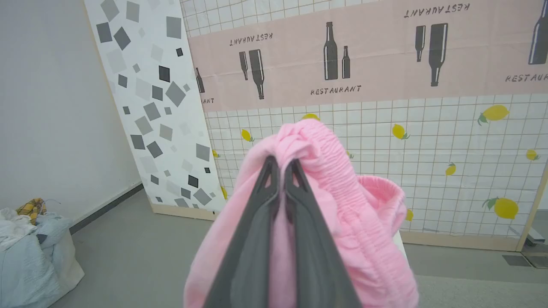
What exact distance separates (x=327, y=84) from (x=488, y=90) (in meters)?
0.440

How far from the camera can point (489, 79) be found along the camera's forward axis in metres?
0.546

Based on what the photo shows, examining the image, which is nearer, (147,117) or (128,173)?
(147,117)

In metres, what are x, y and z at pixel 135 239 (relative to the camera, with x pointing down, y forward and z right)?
(0.466, 1.039, -0.675)

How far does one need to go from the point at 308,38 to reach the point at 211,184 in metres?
0.728

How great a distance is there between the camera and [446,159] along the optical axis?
25.55 inches

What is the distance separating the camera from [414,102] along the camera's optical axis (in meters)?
0.624

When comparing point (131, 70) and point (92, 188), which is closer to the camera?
point (131, 70)

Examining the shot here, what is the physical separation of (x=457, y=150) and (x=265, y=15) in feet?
2.390

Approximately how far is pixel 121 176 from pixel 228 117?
1.029 metres

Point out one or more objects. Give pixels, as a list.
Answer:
- garment (342, 192)

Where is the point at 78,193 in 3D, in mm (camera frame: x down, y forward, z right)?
(269, 1148, -1072)

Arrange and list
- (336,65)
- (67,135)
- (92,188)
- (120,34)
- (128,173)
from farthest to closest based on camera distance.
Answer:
1. (128,173)
2. (92,188)
3. (67,135)
4. (120,34)
5. (336,65)

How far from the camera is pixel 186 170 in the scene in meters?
1.002

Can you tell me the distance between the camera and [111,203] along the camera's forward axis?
4.316 ft

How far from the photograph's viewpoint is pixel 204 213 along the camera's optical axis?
1077 mm

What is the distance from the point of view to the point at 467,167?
25.06 inches

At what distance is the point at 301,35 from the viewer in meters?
0.654
